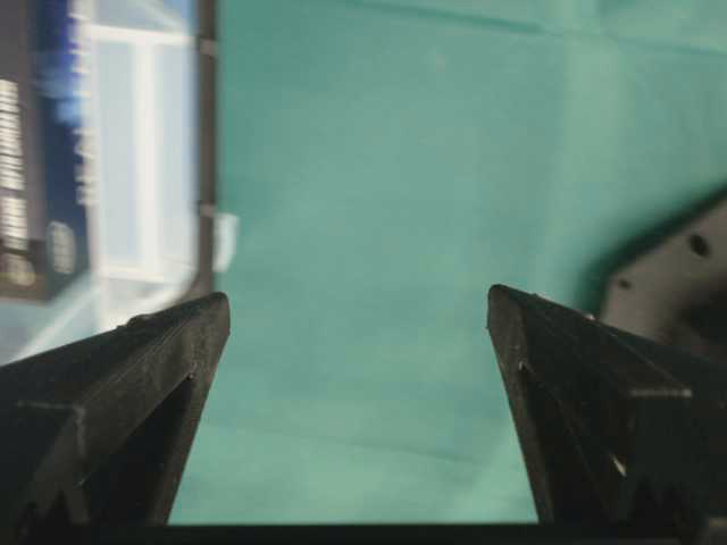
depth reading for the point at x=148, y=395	123 millimetres.
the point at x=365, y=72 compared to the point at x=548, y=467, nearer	The point at x=548, y=467.
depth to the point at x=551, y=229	387 millimetres.
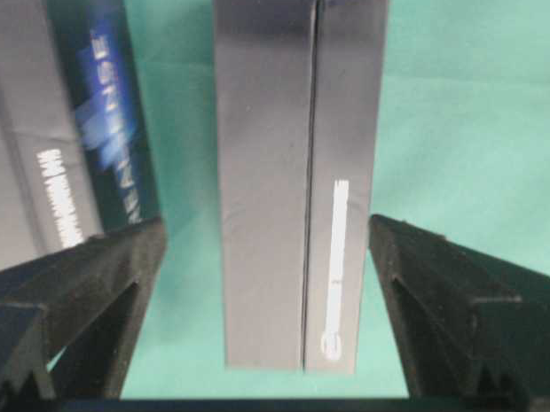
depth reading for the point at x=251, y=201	200 millimetres.
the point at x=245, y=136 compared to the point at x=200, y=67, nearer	The point at x=245, y=136.
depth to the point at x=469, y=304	95 millimetres.
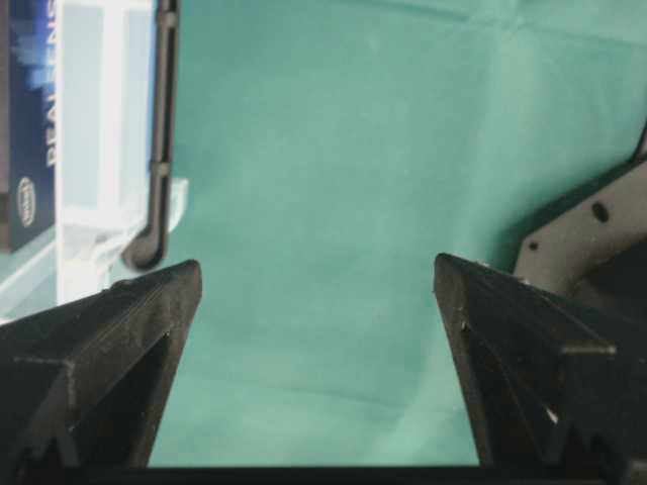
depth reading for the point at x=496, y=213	390 millimetres.
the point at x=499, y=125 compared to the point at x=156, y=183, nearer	The point at x=156, y=183.
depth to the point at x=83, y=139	213 millimetres.
